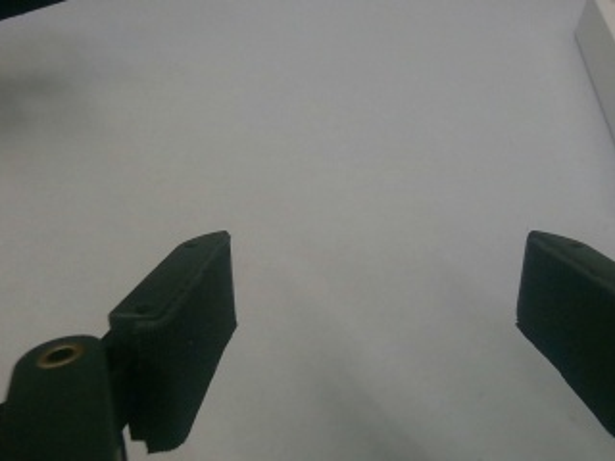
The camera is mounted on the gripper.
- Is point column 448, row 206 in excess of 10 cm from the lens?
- yes
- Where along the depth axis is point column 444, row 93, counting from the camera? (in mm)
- It's roughly 271 mm from the lens.
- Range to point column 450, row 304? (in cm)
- Approximately 17.2 cm.
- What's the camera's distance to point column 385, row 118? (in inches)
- That's 10.4 in.
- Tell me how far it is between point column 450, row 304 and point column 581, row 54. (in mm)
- Roughly 224 mm in a straight line.
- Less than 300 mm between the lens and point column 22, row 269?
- yes
